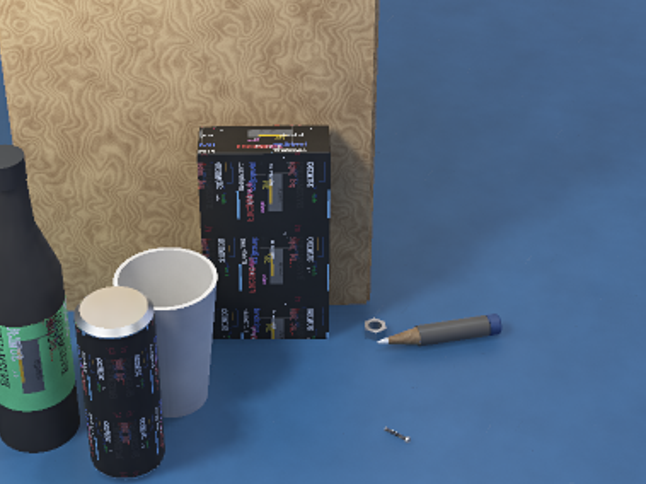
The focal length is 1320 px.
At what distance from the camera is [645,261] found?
3.746 feet

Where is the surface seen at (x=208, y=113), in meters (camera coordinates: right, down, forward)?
(-0.085, -0.095, 0.977)

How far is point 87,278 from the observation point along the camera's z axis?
3.474 ft

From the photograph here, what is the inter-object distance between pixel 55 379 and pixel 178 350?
88 millimetres

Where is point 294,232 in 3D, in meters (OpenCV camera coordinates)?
(-0.022, -0.007, 0.992)

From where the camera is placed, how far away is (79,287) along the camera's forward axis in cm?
106.3

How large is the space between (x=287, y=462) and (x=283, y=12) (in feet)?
1.041

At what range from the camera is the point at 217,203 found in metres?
0.975

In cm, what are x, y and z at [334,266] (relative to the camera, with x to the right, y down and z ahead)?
(0.9, 2.0, 106.6)

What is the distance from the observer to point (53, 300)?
0.883m

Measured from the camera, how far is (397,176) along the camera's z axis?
1.248 metres

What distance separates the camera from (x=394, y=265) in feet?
3.720

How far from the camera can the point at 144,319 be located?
858 millimetres

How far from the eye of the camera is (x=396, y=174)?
125.0 cm
